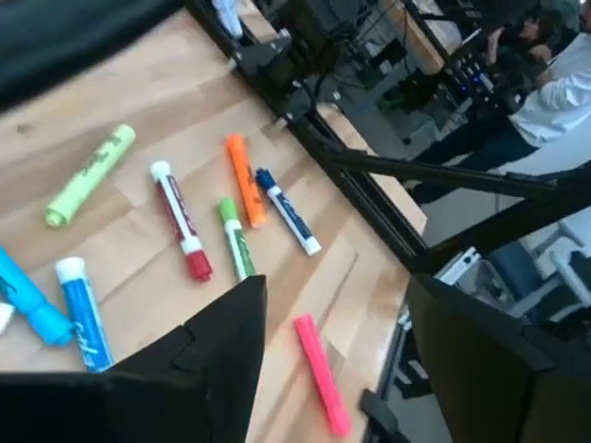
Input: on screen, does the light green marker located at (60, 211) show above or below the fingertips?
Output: above
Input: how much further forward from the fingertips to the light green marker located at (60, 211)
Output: ~18.2 cm
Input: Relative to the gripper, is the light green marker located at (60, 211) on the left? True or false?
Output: true
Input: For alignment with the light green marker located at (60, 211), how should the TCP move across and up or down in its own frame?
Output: left by 19.2 cm / down by 3.5 cm
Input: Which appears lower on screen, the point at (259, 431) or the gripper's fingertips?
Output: the point at (259, 431)
